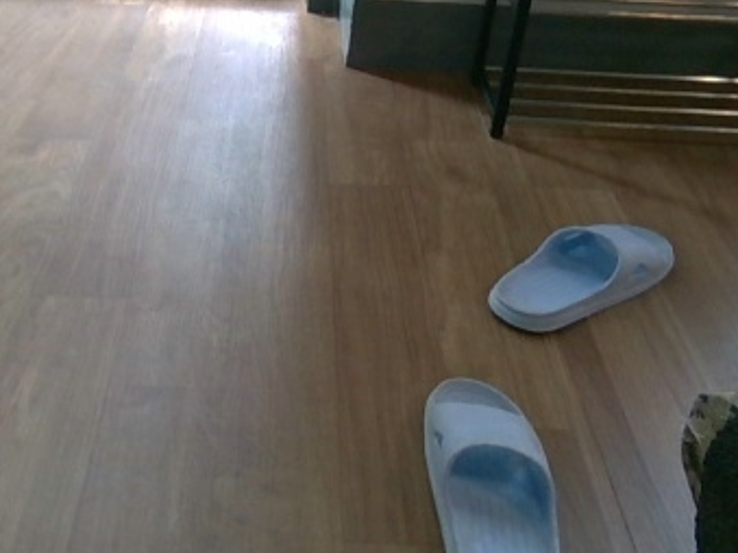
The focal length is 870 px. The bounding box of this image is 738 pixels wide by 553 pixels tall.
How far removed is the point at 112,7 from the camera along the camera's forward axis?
1600 millimetres

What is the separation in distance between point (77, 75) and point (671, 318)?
94.1 cm

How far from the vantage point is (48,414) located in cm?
74.9

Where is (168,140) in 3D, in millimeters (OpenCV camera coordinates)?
(-280, -190, 1185)

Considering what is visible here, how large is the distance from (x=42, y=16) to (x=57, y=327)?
931mm

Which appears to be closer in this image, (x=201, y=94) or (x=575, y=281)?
(x=575, y=281)

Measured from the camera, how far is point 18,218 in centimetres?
99.4

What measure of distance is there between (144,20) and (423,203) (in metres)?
0.767

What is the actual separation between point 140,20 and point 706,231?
1.031m

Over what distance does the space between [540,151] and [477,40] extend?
0.855ft

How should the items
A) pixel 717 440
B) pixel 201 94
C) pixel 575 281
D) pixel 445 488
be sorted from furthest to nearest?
pixel 201 94 → pixel 575 281 → pixel 445 488 → pixel 717 440

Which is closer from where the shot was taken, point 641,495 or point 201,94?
point 641,495

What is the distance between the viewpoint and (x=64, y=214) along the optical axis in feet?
3.324

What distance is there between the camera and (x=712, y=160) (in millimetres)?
1257

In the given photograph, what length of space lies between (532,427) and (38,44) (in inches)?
42.77

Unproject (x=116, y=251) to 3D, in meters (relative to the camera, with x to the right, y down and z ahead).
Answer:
(-0.286, -0.028, 0.960)

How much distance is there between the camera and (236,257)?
969mm

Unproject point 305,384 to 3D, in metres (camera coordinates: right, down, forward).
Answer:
(-0.060, 0.100, 0.816)

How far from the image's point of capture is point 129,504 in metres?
0.685

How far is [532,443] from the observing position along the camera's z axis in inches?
28.89

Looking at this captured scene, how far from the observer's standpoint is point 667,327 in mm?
936

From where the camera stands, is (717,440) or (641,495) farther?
(641,495)

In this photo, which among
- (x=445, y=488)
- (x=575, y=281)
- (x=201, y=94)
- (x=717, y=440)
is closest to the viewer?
(x=717, y=440)
